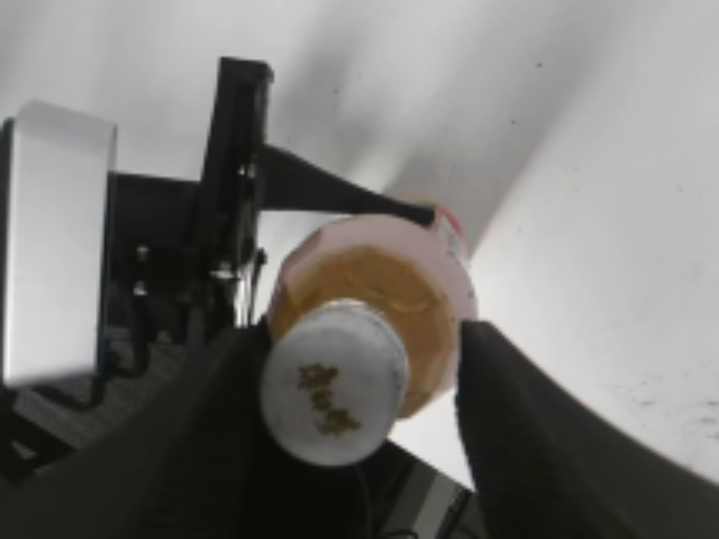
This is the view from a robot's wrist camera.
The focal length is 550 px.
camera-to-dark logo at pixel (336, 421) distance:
11 cm
